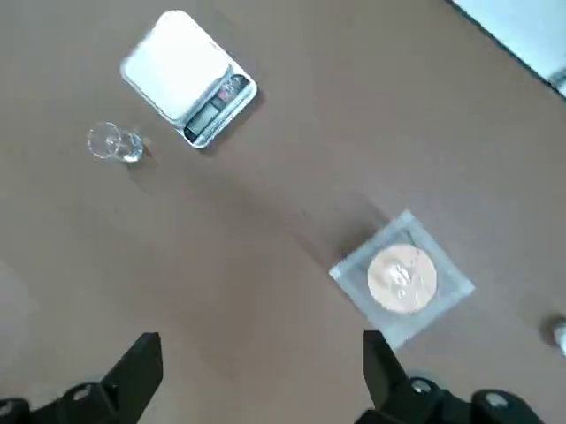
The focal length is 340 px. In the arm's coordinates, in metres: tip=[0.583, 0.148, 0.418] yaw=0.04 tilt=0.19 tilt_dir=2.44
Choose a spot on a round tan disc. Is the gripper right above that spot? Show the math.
Round tan disc: at (401, 273)
Where the gripper would land: (316, 250)
Error right in the picture: about 0.111 m
Error up in the picture: about -0.016 m
Picture right, in the arm's axes = (cos(yaw), sin(yaw)) = (cos(0.04), sin(0.04)) = (0.999, 0.040)
Picture up, in the arm's axes = (-sin(yaw), cos(yaw)) = (-0.040, 0.999)
Move = error right * picture right + error up * picture up = 0.111 * (0.999, 0.040) + (-0.016) * (-0.040, 0.999) = (0.112, -0.012) m
Target = tip + move = (0.583, 0.148) + (0.112, -0.012) = (0.695, 0.136) m
Length of the move = sqrt(0.112^2 + (-0.012)^2) = 0.113 m
Lined up (within 0.02 m)? 0.113 >= 0.02, so no
